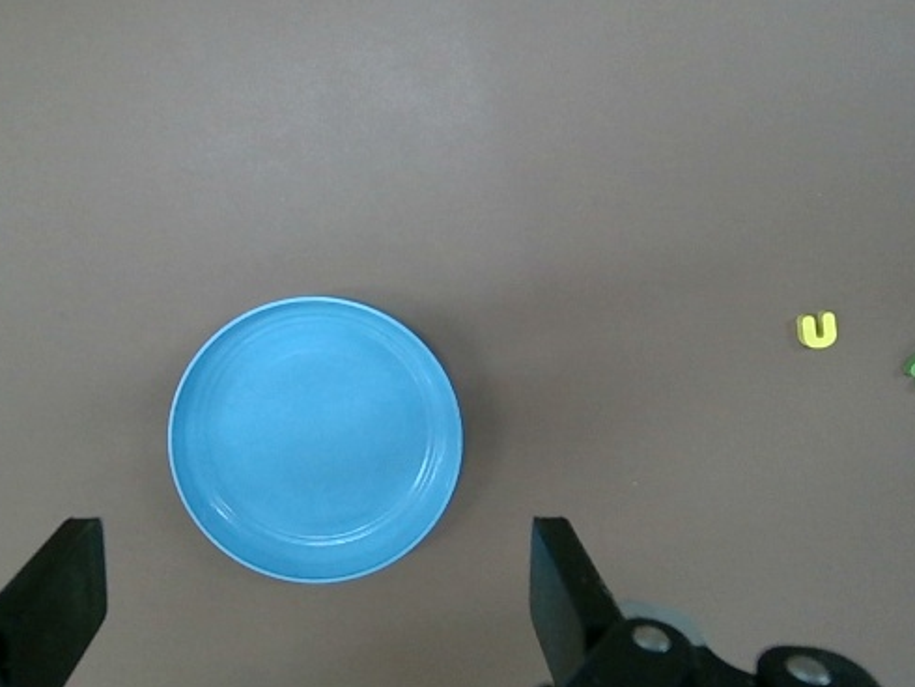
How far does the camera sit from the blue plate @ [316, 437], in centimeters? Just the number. 50.5
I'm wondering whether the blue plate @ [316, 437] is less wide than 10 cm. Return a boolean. false
